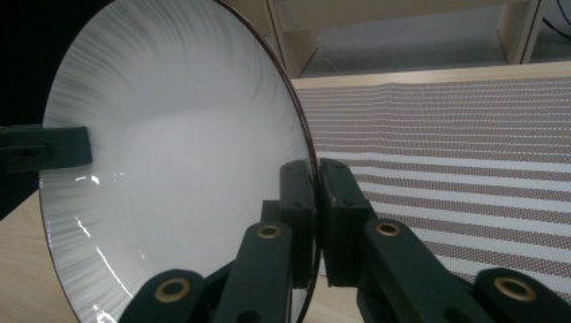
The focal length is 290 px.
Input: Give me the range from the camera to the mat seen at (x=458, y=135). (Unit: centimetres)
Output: roughly 31.9 cm
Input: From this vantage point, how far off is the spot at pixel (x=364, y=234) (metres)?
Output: roughly 0.069 m
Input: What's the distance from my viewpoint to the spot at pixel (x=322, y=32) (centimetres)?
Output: roughly 241.1 cm
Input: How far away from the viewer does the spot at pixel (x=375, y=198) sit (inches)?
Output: roughly 11.2 in
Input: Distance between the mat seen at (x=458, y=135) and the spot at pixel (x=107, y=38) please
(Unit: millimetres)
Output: roughly 331 mm
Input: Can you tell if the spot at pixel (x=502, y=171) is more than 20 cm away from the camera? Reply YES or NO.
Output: YES
